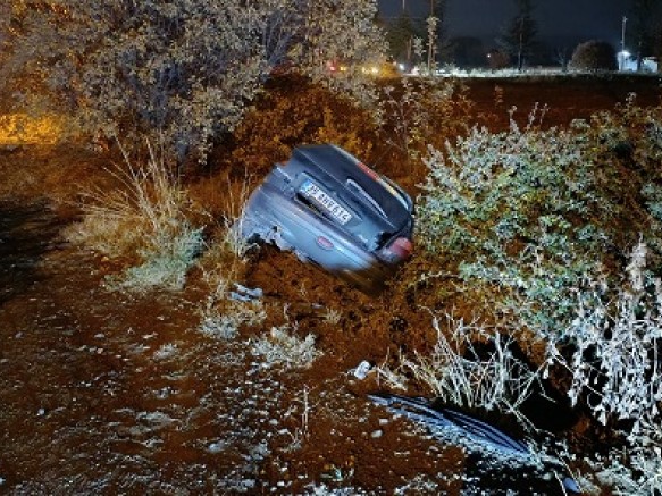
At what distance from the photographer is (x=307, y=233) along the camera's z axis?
571 centimetres

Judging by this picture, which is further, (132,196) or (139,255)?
(132,196)

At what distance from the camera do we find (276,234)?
5.88m

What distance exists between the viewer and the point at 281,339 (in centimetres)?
457

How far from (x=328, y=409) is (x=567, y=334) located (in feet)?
4.90

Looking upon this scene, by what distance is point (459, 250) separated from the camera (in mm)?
4859

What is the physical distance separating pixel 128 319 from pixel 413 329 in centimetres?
216

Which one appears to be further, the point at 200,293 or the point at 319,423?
the point at 200,293

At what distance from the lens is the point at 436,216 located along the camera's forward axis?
16.3ft

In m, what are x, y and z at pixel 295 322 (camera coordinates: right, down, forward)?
(-0.27, 0.57, 4.89)

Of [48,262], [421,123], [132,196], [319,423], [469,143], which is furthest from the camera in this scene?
[421,123]

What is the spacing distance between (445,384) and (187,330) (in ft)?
6.33

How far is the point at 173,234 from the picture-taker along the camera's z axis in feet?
20.3

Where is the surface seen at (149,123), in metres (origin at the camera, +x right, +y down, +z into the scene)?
(-2.41, -1.65, 8.54)

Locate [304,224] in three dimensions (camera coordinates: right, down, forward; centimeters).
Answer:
(-23, -21, 569)

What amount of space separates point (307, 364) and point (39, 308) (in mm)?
2279

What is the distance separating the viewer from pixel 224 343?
15.0 ft

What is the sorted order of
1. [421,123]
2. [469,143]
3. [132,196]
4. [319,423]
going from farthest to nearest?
[421,123] > [132,196] > [469,143] > [319,423]

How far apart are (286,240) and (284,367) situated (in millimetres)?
1780

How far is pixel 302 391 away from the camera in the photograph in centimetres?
405

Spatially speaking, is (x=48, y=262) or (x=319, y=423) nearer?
(x=319, y=423)

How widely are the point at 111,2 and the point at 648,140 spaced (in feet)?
19.8

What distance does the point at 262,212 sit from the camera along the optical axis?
231 inches
